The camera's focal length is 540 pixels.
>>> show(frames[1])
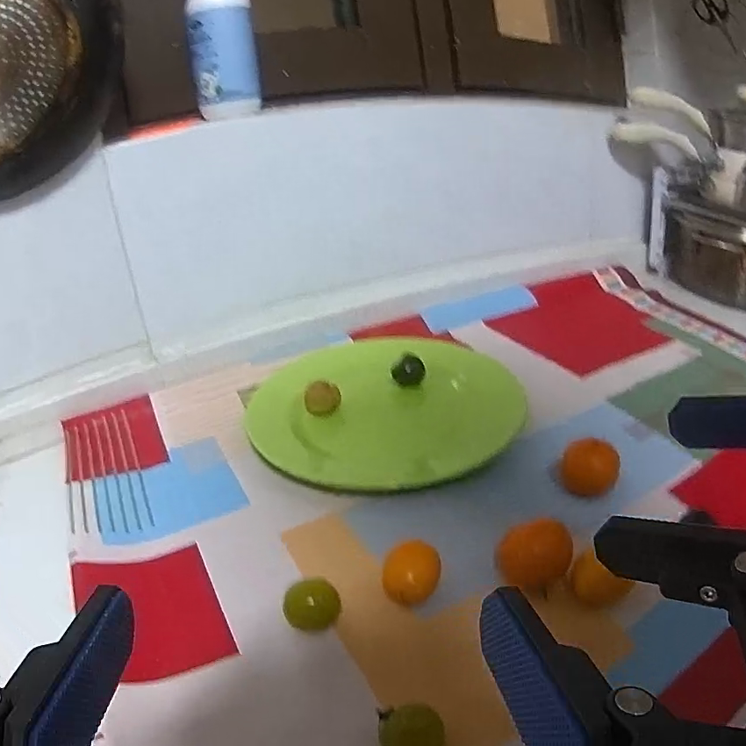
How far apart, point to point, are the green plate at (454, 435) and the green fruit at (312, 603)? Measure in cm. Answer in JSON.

{"estimate_cm": 18.7}

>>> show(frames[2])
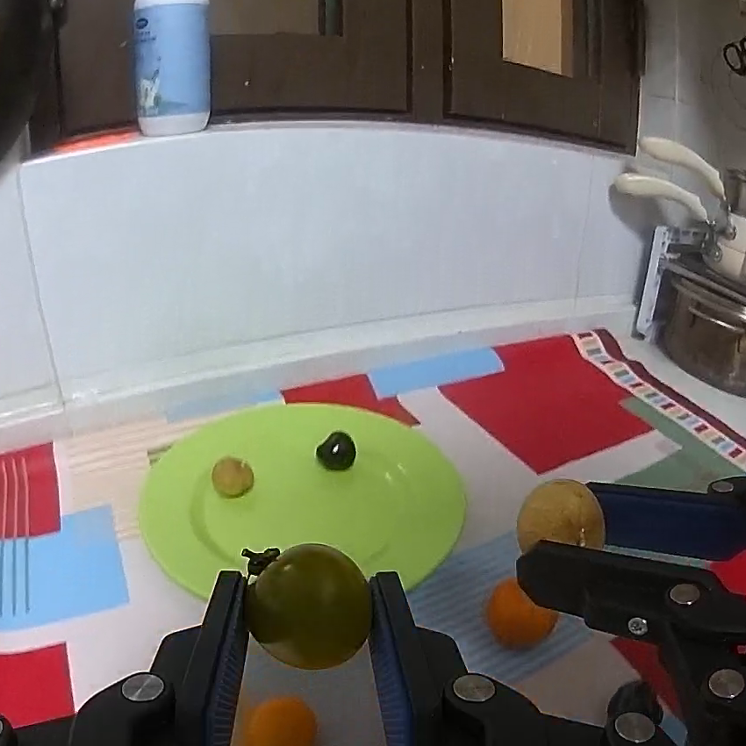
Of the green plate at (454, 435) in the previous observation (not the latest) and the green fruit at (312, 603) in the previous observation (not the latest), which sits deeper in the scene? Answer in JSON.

{"estimate": "green plate"}

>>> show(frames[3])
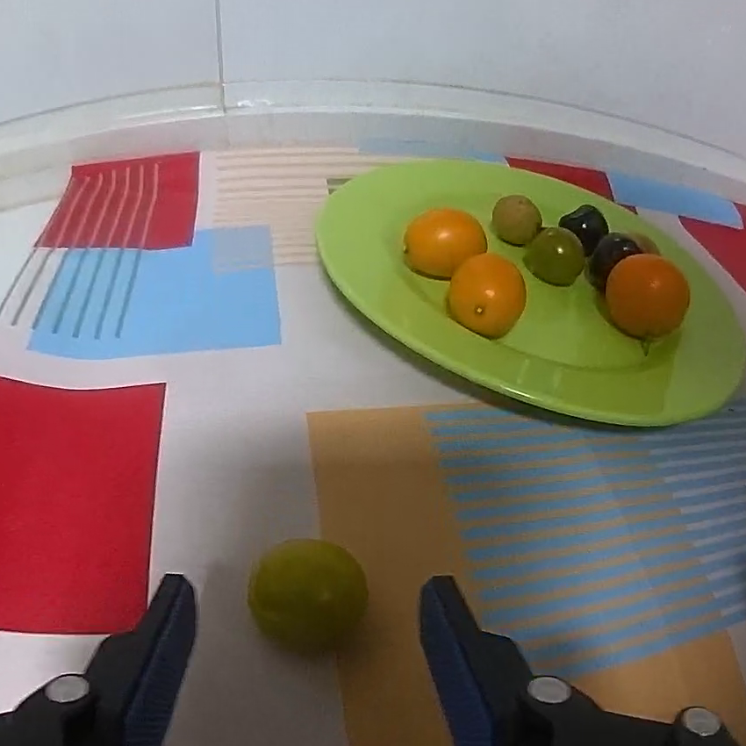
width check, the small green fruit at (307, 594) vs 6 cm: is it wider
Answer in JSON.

{"estimate": false}

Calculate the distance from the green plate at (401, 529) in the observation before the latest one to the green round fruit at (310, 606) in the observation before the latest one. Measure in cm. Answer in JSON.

{"estimate_cm": 25.0}

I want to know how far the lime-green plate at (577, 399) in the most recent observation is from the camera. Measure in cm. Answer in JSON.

{"estimate_cm": 17.0}

